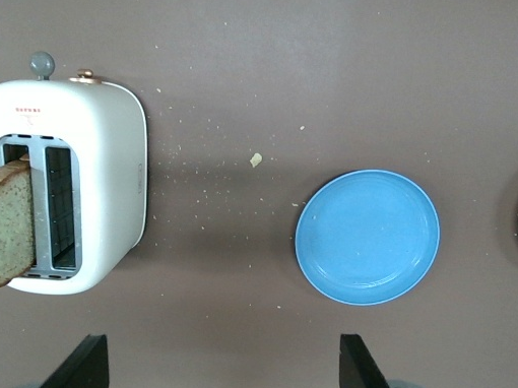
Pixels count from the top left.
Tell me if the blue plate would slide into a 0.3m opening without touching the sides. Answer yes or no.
Yes
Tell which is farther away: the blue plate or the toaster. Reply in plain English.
Comparing the blue plate with the toaster, the object at greater depth is the blue plate.
